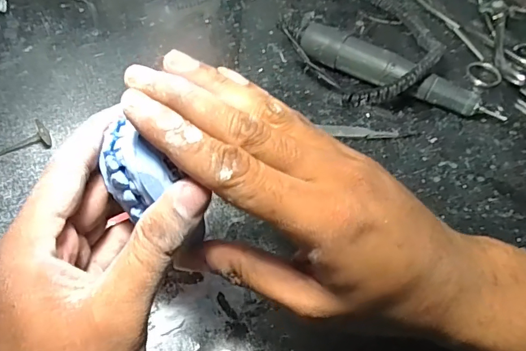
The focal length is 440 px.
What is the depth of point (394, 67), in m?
0.341
